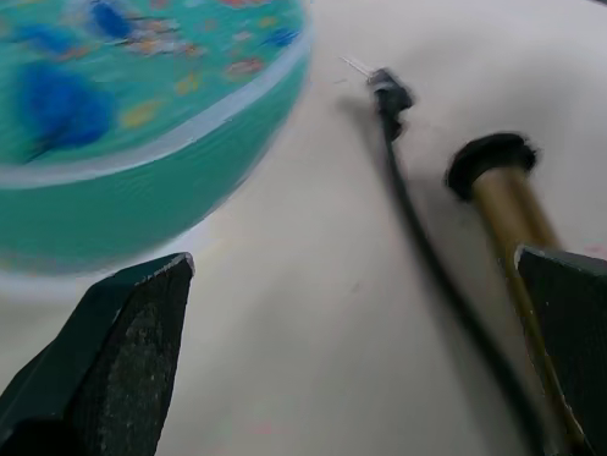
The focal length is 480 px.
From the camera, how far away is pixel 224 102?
14.1 centimetres

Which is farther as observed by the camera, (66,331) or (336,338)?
(336,338)

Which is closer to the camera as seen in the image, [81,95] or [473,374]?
[81,95]

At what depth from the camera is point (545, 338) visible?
0.300 ft

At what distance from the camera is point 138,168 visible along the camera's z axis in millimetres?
121

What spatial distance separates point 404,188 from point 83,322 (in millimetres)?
191

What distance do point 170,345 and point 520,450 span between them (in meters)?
0.133

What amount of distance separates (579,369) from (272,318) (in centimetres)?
11.7

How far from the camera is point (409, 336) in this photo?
18.6 centimetres

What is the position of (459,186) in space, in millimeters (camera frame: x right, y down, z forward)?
(75, -20, 229)

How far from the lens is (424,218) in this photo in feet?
0.766

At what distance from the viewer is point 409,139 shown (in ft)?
0.909

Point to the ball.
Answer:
[79,73]

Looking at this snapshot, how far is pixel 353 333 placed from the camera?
0.183 m

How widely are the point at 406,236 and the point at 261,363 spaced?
9.3 centimetres

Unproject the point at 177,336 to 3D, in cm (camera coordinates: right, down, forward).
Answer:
(-2.5, 2.1, 9.6)

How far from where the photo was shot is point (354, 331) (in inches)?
7.22

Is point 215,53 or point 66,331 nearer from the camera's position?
point 66,331
